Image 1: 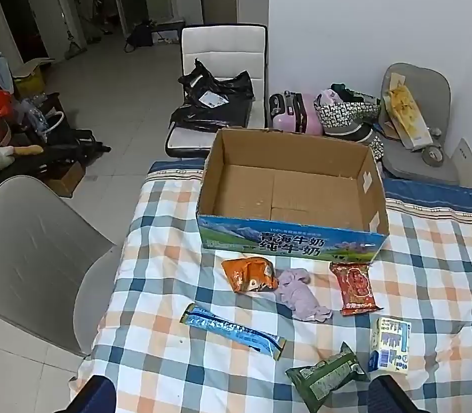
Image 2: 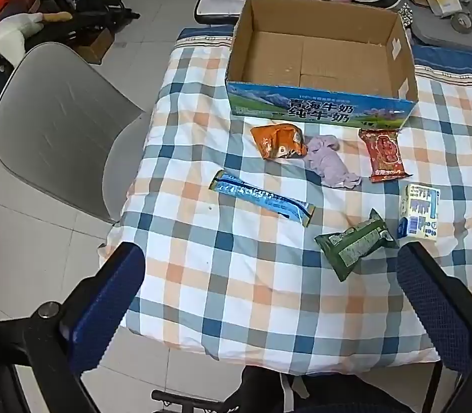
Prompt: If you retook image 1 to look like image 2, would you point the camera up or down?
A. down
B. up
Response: A. down

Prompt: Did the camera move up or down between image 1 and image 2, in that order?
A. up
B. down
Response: B. down

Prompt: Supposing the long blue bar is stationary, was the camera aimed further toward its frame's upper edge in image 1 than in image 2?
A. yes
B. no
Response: A. yes

